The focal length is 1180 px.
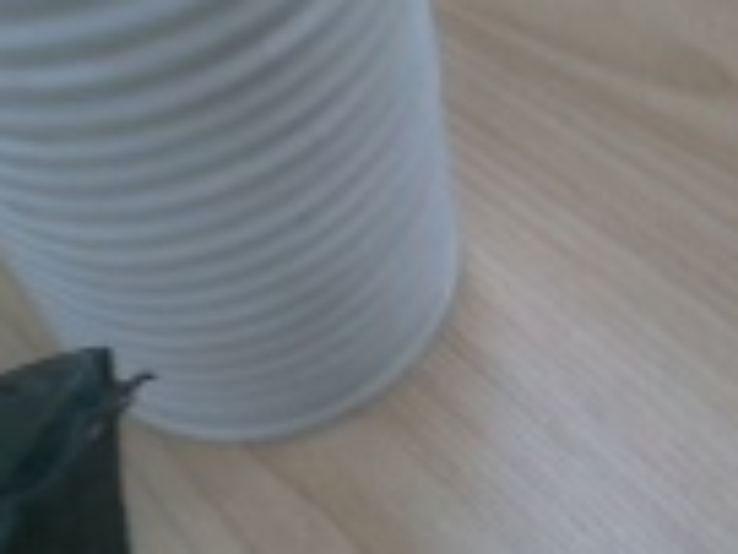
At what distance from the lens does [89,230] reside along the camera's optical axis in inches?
5.62

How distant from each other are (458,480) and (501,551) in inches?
0.54

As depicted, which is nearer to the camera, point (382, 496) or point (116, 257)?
point (116, 257)

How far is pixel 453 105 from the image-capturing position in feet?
0.754

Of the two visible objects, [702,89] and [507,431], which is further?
[702,89]

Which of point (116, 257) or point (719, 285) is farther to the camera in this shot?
point (719, 285)

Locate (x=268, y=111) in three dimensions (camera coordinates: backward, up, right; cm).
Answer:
(-13.6, 1.9, -1.1)

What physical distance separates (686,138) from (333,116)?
96 millimetres

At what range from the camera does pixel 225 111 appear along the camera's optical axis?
13.2 cm

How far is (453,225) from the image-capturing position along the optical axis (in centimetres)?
19.9

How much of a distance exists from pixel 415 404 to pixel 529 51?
7.9cm

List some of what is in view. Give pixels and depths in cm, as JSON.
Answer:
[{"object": "cups", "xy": [116, 62], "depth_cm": 12.1}]

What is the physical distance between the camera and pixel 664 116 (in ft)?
0.725

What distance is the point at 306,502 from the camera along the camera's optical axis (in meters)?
0.189

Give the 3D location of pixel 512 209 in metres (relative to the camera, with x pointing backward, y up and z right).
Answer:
(-0.215, 0.012, 0.026)

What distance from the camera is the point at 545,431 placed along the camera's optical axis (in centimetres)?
19.0

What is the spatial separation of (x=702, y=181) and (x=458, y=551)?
8.1 centimetres

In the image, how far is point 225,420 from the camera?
0.185m
